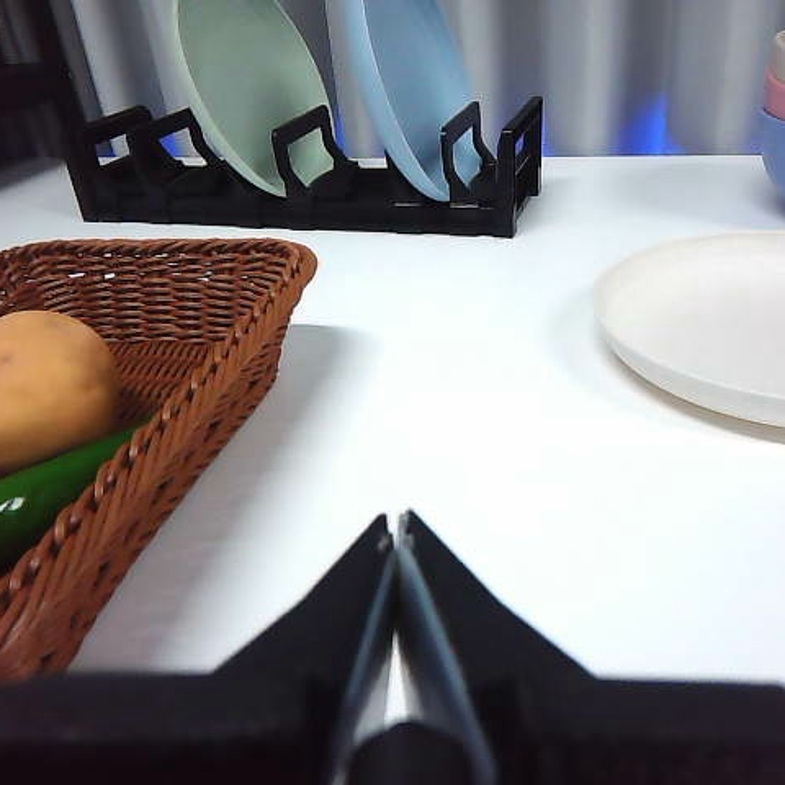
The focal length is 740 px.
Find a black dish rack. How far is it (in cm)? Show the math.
Position in the image: (146, 187)
Edge pixels: (71, 177), (540, 166)
Size in pixels = sqrt((540 - 71)^2 + (177 - 166)^2) = 469 px
Real size ≈ 41.5 cm
Depth = focal length * real size / size in pixels = 740 * 41.5 / 469 = 65.5 cm
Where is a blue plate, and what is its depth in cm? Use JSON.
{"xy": [411, 77], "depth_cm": 60.5}
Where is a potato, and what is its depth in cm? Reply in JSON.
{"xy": [30, 388], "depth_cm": 28.4}
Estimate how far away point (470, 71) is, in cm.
72.6
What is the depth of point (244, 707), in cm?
5.5
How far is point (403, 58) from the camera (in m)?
0.59
